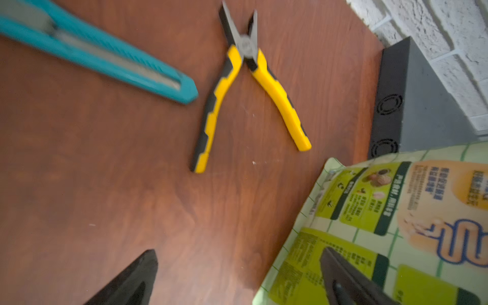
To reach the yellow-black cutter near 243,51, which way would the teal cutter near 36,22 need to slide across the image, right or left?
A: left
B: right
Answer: B
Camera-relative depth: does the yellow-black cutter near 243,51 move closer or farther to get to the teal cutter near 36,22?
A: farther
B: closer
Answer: B
